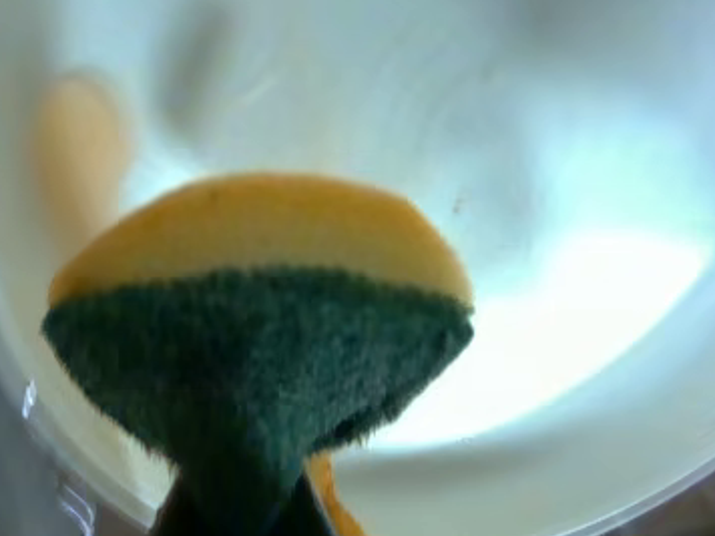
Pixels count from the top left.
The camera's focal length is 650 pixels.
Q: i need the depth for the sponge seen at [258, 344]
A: Around 7.1 centimeters.
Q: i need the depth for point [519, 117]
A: Around 14.5 centimeters.
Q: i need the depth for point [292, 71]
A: Around 12.0 centimeters.
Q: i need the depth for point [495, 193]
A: Around 15.2 centimeters.
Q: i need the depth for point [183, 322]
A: Around 7.1 centimeters.
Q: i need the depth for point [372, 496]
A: Around 18.2 centimeters.
